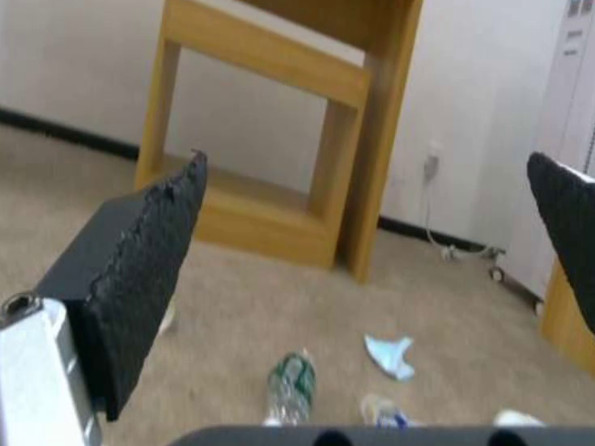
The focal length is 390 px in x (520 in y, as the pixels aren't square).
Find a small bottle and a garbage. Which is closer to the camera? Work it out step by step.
Small bottle: pixel (292, 379), depth ≈ 64.8 cm
Garbage: pixel (386, 353), depth ≈ 87.6 cm
Compare the depths: 64.8 < 87.6
Closer to the camera: small bottle
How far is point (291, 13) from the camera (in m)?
1.444
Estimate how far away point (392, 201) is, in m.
1.970
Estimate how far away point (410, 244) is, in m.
1.882
